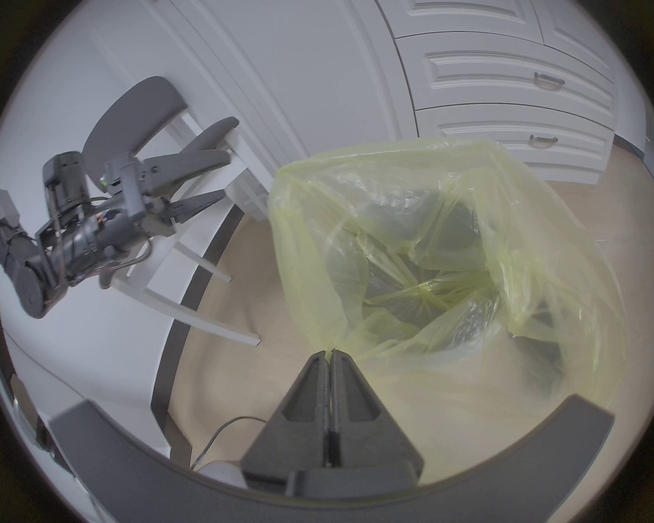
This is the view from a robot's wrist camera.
Question: Depth reading at the spot at pixel (265, 183)?
Answer: around 31 cm

Question: Estimate the camera's range to the spot at pixel (240, 118).
Answer: around 42 cm

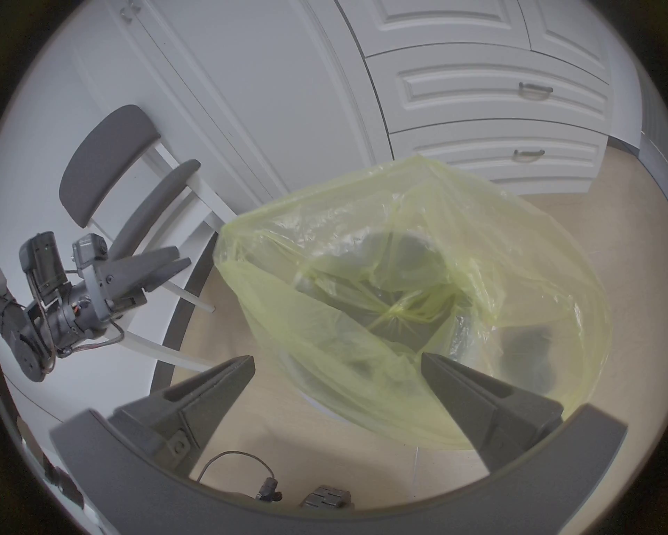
Question: Depth reading at the spot at pixel (341, 166)?
Answer: around 46 cm

Question: Estimate the camera's range to the spot at pixel (203, 162).
Answer: around 45 cm

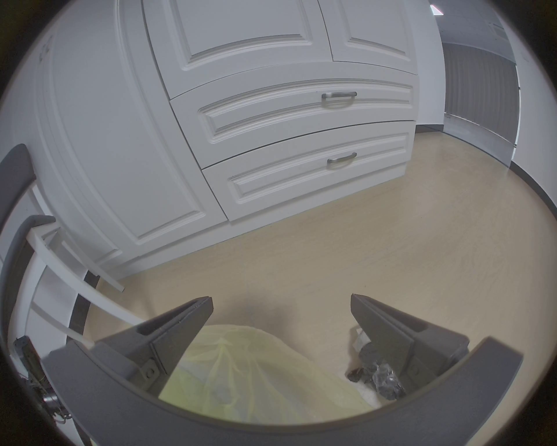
Question: Depth reading at the spot at pixel (190, 321)?
Answer: around 6 cm

Question: Estimate the camera's range to the spot at pixel (289, 183).
Answer: around 44 cm

